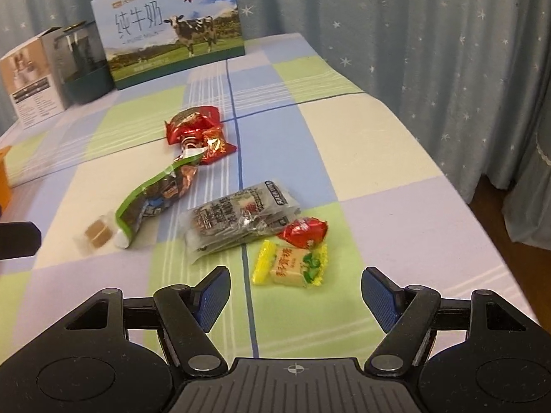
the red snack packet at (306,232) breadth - 2.3 centimetres.
